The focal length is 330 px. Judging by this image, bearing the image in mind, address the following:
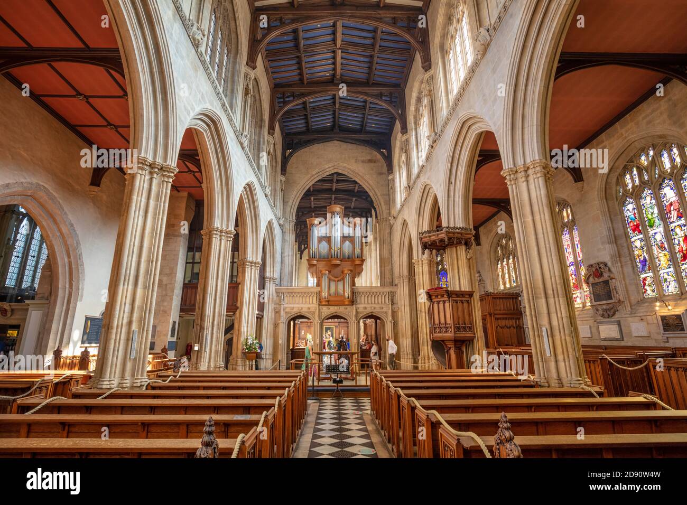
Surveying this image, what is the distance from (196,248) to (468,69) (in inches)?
519

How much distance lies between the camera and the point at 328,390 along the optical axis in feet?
31.8

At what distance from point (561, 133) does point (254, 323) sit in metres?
12.2

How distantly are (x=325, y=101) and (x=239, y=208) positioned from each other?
804 centimetres

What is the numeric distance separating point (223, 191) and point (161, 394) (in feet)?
21.6

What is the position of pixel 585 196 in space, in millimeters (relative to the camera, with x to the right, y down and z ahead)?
(7601, -1766, 10508)

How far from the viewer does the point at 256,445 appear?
2.14 metres

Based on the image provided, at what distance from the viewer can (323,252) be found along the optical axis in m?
17.4

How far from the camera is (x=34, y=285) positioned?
14.3 metres

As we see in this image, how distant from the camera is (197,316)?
31.0ft

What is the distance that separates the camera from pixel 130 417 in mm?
2705

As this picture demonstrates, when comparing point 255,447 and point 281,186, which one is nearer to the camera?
point 255,447

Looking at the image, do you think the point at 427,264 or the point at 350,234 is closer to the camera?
the point at 427,264

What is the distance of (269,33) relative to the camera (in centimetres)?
1144

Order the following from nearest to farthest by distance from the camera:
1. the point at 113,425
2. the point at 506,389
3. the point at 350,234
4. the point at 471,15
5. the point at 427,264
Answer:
the point at 113,425 → the point at 506,389 → the point at 471,15 → the point at 427,264 → the point at 350,234

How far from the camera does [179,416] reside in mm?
2748

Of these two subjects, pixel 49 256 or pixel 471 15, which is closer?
pixel 471 15

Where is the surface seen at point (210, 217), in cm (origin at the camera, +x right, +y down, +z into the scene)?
(-377, -99, 945)

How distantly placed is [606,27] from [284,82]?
12.2 metres

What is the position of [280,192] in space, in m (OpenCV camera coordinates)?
(-3.32, -3.18, 17.59)

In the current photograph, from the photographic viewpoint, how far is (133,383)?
5.12 metres

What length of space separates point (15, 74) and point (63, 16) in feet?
9.51

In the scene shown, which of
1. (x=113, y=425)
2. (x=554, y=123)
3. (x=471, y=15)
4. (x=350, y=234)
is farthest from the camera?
(x=350, y=234)
